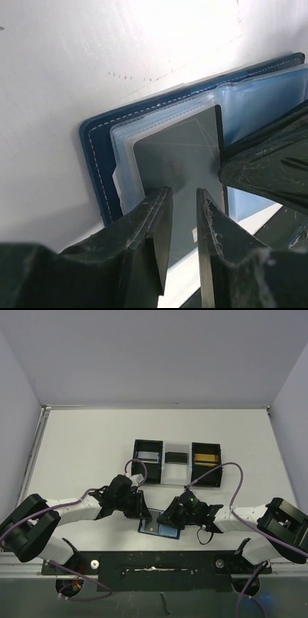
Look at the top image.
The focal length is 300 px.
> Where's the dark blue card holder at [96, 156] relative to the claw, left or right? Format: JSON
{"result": "left"}
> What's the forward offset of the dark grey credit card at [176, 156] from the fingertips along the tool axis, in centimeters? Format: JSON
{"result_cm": 1.6}
